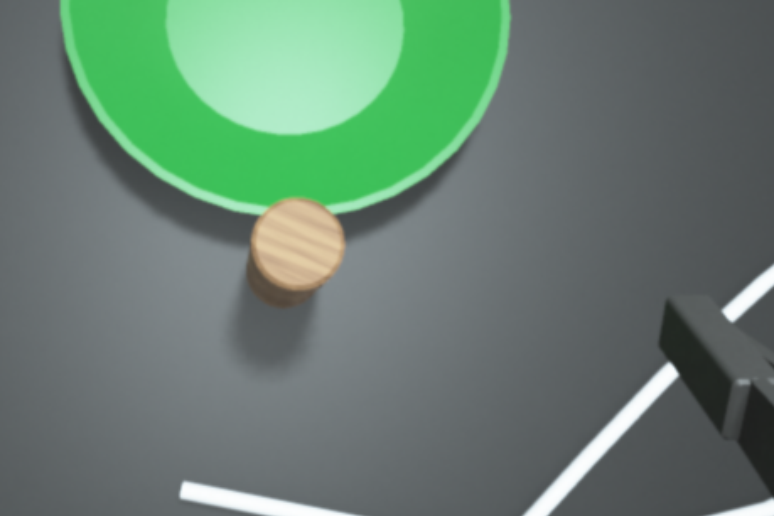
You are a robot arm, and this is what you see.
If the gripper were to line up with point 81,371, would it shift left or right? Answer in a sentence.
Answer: Relative to the end effector, point 81,371 falls on the left.
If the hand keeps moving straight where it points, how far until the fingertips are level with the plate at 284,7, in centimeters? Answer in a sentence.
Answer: Only counting the approach direction, the plate at 284,7 is forward of the fingertip plane by 22.0 centimeters.
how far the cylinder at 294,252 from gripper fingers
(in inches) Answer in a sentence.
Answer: Measured from the fingertips, the cylinder at 294,252 is 4.7 inches away.
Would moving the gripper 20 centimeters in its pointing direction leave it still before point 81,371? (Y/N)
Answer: N
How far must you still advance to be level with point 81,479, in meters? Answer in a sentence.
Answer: Ignoring sideways offset, point 81,479 is ahead of the fingertips along the tool axis by 0.120 meters.
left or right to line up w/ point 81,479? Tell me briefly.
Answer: To grasp point 81,479, the jaws have to slide left.
